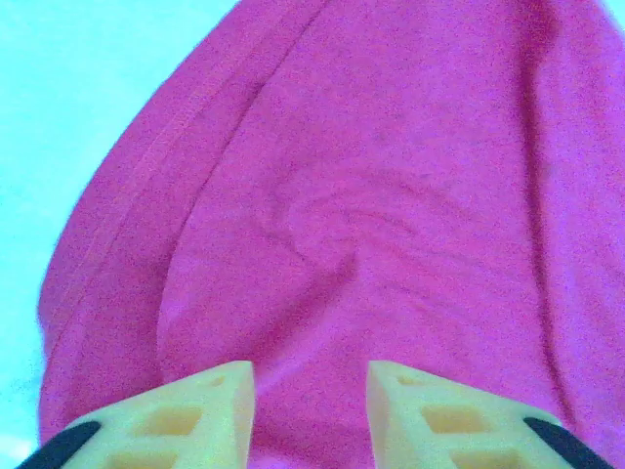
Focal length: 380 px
The direct distance between pixel [44, 269] and the red cloth @ [391, 196] works out to 0.19 m.
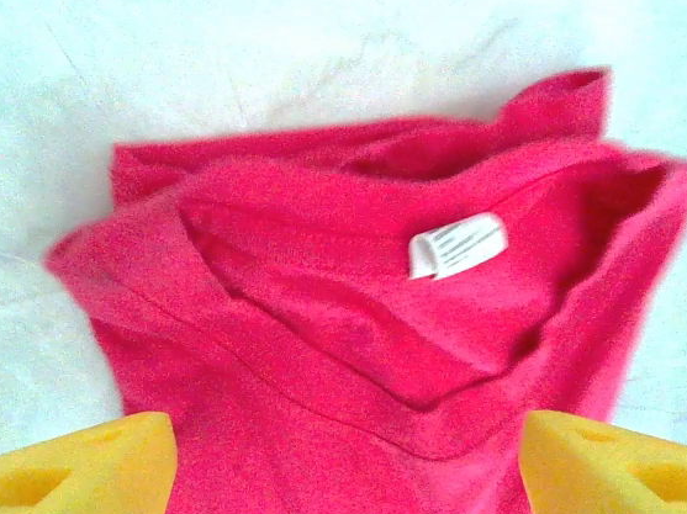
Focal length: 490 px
The direct distance between pixel [603, 265] and the white neck tag @ [456, 247] works out to 0.08 m.
